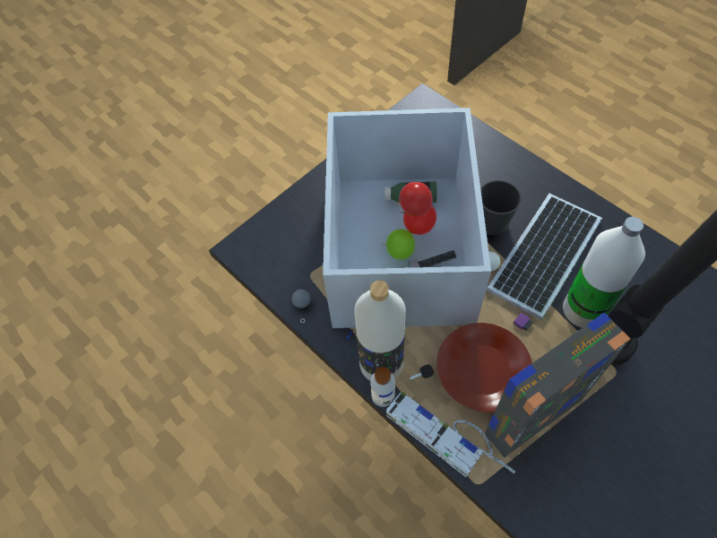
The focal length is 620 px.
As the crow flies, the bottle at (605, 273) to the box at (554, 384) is 0.28 meters.
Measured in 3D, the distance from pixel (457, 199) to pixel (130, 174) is 1.69 meters.
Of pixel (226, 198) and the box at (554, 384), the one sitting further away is pixel (226, 198).
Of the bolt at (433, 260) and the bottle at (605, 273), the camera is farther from the bolt.
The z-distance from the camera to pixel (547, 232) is 1.39 meters.
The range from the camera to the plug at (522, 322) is 1.29 meters.
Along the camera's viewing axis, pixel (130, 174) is 2.64 meters out.
